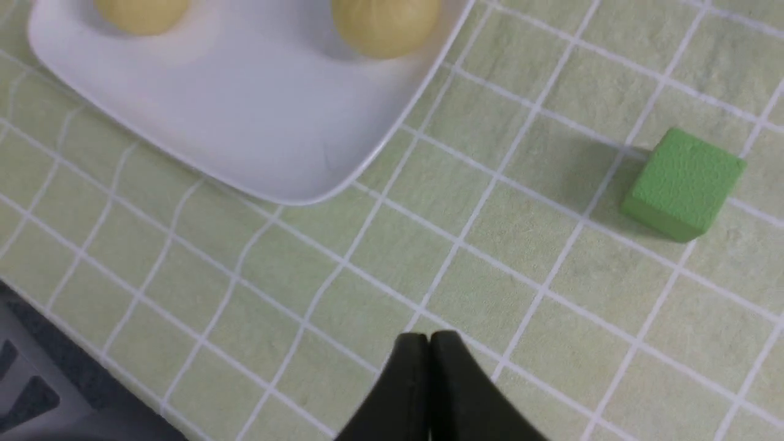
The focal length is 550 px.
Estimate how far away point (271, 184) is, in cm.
31.0
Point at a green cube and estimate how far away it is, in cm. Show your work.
Location: (683, 183)
Opposite edges: (656, 230), (708, 143)
Size in the image = sqrt((708 - 656)^2 + (230 - 143)^2) = 101 px
Actual size: about 4.4 cm
Distance from the camera = focal length * actual size / size in the image = 550 * 4.4 / 101 = 24.0 cm
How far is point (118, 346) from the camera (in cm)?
31.9
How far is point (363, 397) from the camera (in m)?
0.28
